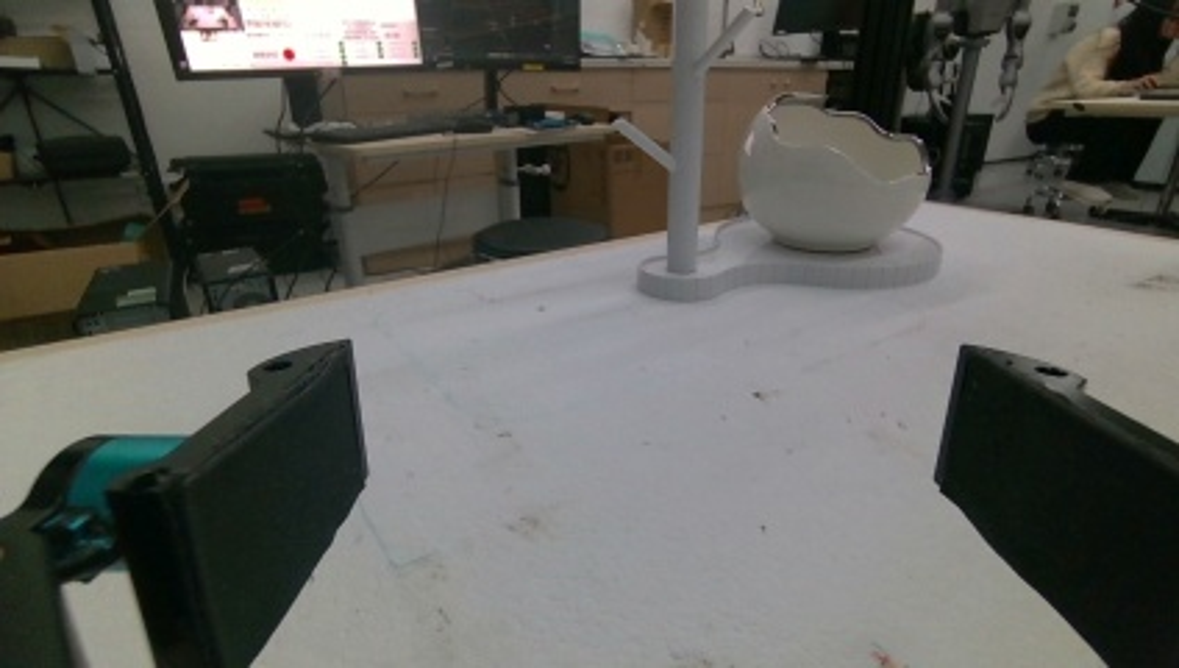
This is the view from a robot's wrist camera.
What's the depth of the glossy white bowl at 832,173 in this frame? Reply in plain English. The glossy white bowl at 832,173 is at a depth of 397 millimeters.
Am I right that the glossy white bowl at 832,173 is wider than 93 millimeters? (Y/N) Y
